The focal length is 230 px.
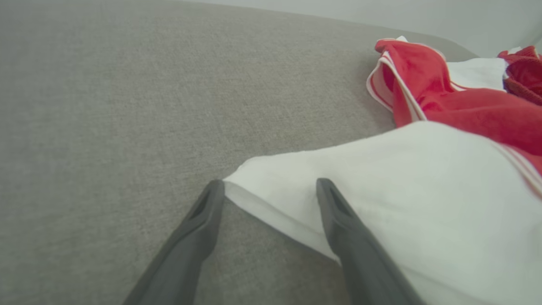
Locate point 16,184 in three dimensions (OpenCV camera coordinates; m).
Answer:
(-0.101, 0.012, 0.088)

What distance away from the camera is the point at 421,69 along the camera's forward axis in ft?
0.657

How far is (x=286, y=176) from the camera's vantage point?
108mm

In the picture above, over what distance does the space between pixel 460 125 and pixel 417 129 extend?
7.1 centimetres

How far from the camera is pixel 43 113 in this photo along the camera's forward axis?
0.112 m

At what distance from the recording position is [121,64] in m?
0.150

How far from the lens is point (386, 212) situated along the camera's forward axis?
0.089 metres

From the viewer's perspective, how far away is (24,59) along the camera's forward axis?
13.4cm

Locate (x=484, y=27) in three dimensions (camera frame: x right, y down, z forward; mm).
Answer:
(692, -408, 745)

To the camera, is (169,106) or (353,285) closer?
(353,285)

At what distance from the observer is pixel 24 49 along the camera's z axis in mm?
139

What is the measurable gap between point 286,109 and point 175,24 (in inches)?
5.09

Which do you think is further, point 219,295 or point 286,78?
point 286,78

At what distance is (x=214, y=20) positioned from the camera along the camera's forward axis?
22.6cm

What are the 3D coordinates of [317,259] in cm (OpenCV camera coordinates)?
(2.1, 4.8, 10.0)

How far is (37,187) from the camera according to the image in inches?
3.52

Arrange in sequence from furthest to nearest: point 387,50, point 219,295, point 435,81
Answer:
point 435,81 > point 387,50 > point 219,295

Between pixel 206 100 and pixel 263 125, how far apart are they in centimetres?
3.7

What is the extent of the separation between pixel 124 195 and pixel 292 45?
19.6 cm

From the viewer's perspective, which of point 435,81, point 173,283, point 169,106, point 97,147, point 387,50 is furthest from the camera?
point 435,81

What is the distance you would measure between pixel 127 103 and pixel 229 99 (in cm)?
5.7

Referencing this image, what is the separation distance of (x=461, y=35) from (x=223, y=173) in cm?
96.4
